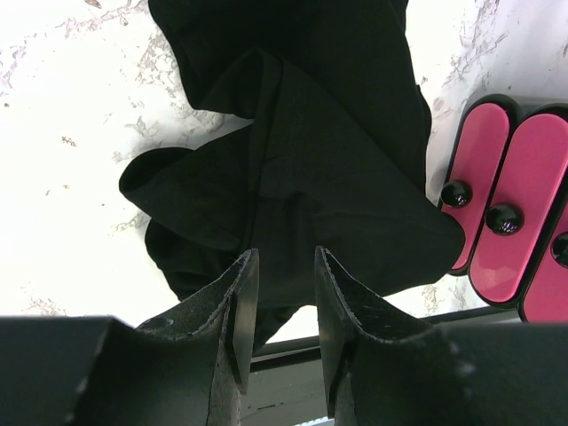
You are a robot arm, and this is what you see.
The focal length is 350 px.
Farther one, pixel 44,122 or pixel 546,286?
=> pixel 546,286
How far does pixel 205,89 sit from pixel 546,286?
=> roughly 0.321 m
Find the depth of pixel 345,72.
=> roughly 0.238 m
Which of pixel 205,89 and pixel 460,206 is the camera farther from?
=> pixel 460,206
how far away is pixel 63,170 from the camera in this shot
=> roughly 0.244 m
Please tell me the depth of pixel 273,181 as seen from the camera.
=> roughly 0.252 m
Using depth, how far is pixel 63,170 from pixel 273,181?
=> roughly 0.149 m
